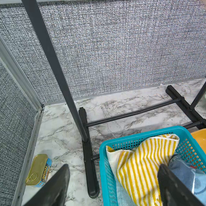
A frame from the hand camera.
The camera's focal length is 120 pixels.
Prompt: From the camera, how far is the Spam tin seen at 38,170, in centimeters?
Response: About 41.5 cm from the camera.

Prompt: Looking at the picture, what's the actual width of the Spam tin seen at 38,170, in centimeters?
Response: Somewhere near 6.6 cm.

